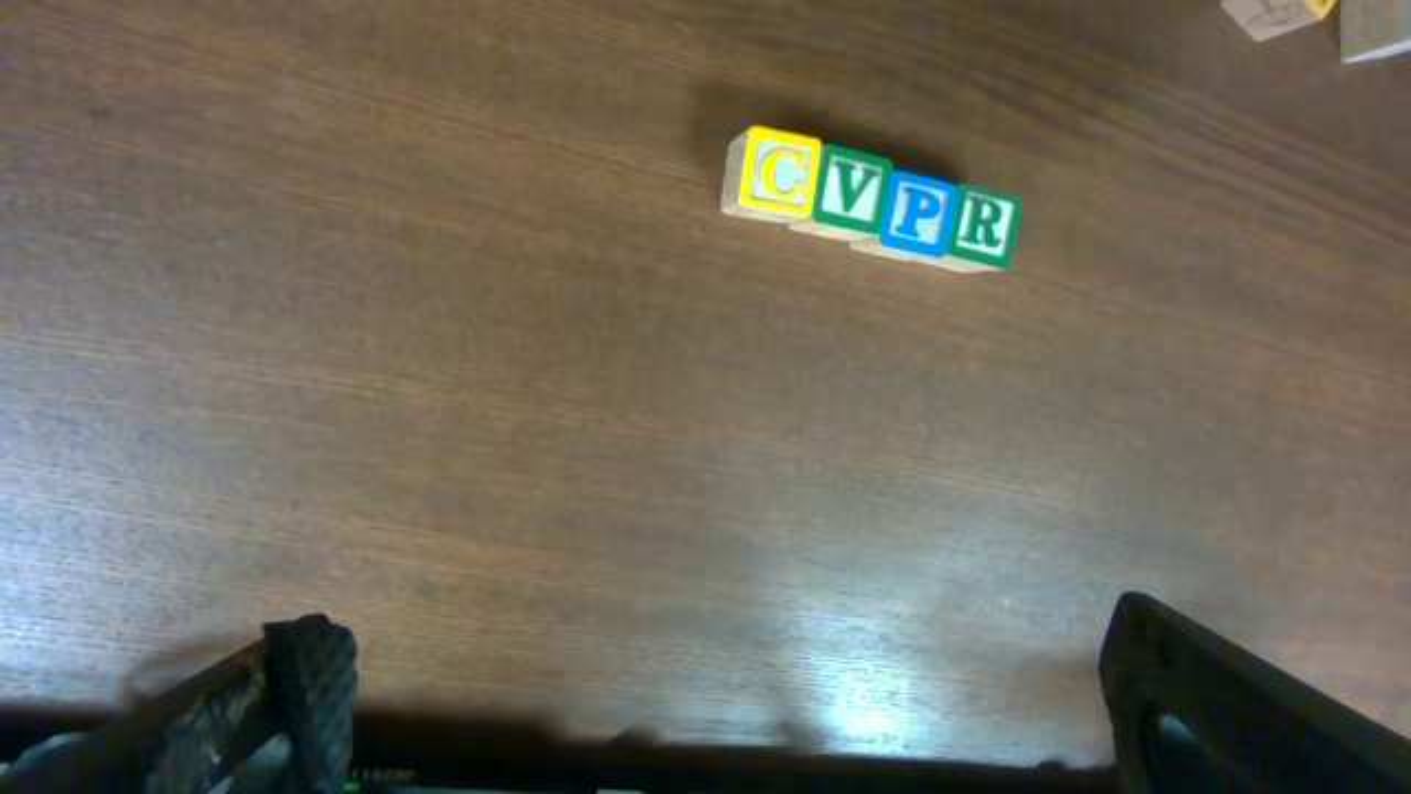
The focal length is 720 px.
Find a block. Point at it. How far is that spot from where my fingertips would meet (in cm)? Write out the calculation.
Where the fingertips would meet: pixel (699, 651), depth ≈ 9.5 cm
Block: pixel (772, 164), depth ≈ 27.3 cm
Ahead = object depth − fingertip depth = 27.3 − 9.5 = 17.8 cm
Right of the fingertips ≈ 2.6 cm
Down from the fingertips ≈ -12.3 cm
Total distance = √(ahead² + right² + down²) = √(17.8² + 2.6² + (-12.3)²) = 21.8 cm
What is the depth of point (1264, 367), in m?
0.376
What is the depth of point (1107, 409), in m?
0.358
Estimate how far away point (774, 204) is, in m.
0.275
